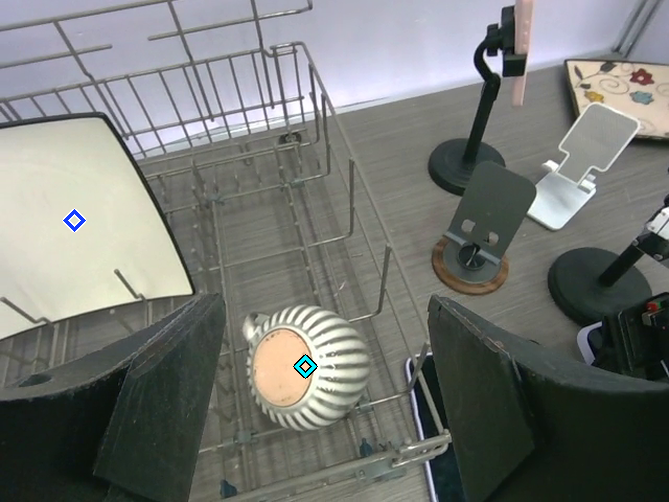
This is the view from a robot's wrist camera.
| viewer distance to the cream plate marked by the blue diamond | 35.8 centimeters |
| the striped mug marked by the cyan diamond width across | 10.1 centimeters |
